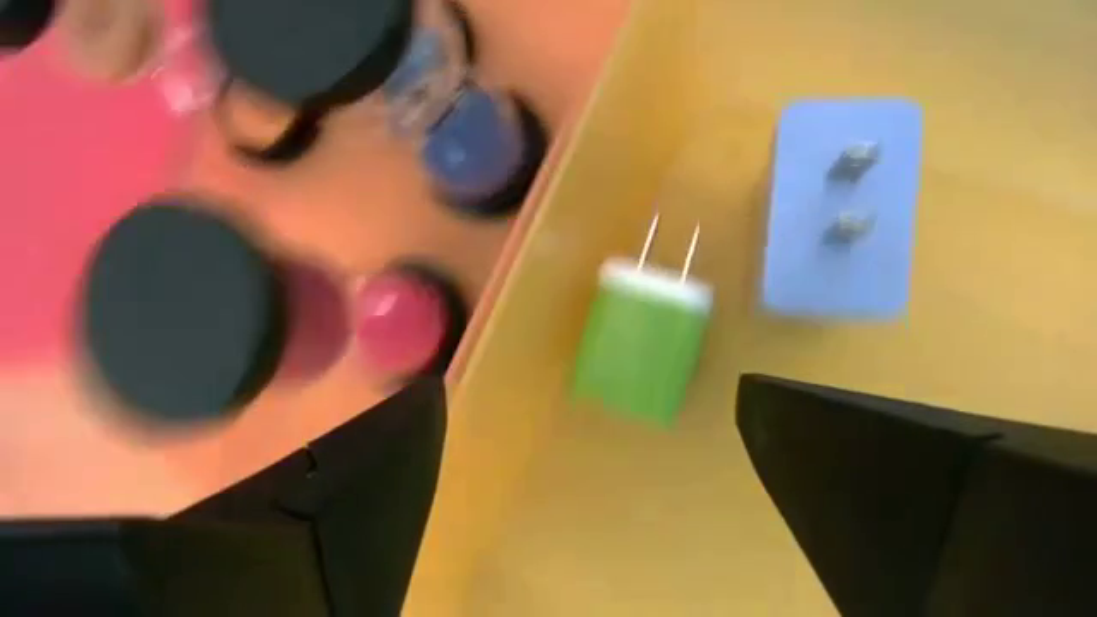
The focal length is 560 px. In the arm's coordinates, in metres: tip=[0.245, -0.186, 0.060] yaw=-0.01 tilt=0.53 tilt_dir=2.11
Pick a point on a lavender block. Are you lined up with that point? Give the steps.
Lavender block: at (842, 204)
Going straight down, the gripper lands at: (631, 390)
Gap right in the image ≈ 0.049 m
Gap up in the image ≈ 0.039 m
Image right, in the arm's axes = (cos(yaw), sin(yaw)) = (cos(-0.01), sin(-0.01)) = (1.000, -0.010)
Image up, in the arm's axes = (-sin(yaw), cos(yaw)) = (0.010, 1.000)
Move = gap right × image right + gap up × image up = 0.049 × (1.000, -0.010) + 0.039 × (0.010, 1.000) = (0.049, 0.039) m
Goal = tip + move = (0.245, -0.186) + (0.049, 0.039) = (0.294, -0.147) m
Length of the move = √(0.049² + 0.039²) = 0.063 m
Lined up (within 0.02 m)? 0.063 ≥ 0.02, so no
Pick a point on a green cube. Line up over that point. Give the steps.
Green cube: at (643, 340)
Going straight down, the gripper lands at: (631, 390)
Gap right in the image ≈ 0.004 m
Gap up in the image ≈ 0.013 m
Image right, in the arm's axes = (cos(yaw), sin(yaw)) = (cos(-0.01), sin(-0.01)) = (1.000, -0.010)
Image up, in the arm's axes = (-sin(yaw), cos(yaw)) = (0.010, 1.000)
Move = gap right × image right + gap up × image up = 0.004 × (1.000, -0.010) + 0.013 × (0.010, 1.000) = (0.004, 0.013) m
Goal = tip + move = (0.245, -0.186) + (0.004, 0.013) = (0.249, -0.173) m
Length of the move = √(0.004² + 0.013²) = 0.014 m
Already lined up (within 0.02 m)? 0.014 < 0.02, so yes
